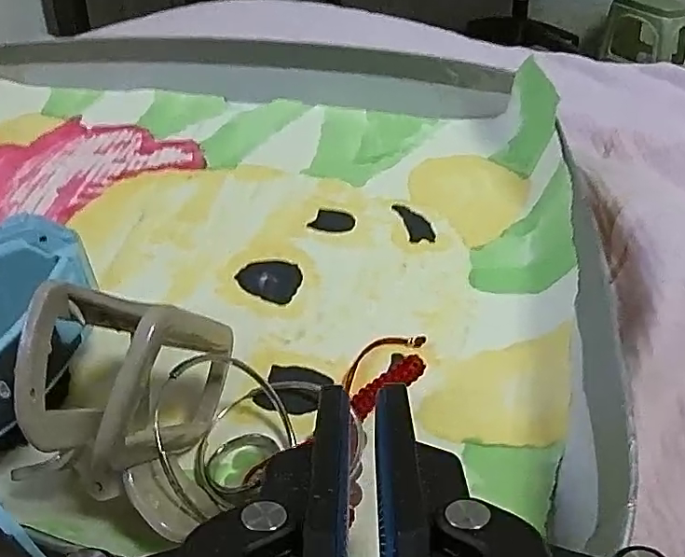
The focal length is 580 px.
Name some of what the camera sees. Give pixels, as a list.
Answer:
- clear glass ring (245,462)
- red braided cord (394,373)

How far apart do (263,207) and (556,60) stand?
0.357 metres

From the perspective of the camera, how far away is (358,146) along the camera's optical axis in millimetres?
265

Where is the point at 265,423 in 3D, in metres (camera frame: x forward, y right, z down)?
(0.156, -0.022, 0.040)

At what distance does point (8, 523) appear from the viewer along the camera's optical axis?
7.6 cm

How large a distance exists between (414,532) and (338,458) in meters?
0.022

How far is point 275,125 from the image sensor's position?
0.276 m

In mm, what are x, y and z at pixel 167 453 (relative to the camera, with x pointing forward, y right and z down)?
(131, -43, 43)

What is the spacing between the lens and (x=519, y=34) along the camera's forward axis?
5.346 ft

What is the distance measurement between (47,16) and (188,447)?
1.124 meters

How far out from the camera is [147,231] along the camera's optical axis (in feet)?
0.705

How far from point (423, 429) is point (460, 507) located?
0.250 ft

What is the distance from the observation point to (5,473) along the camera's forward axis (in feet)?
0.405

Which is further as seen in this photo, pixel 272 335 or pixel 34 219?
pixel 272 335

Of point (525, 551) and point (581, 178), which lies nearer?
point (525, 551)

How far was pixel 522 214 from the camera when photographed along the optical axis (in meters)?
0.220

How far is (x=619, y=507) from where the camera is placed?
11.0cm

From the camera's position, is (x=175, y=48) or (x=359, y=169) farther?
(x=175, y=48)
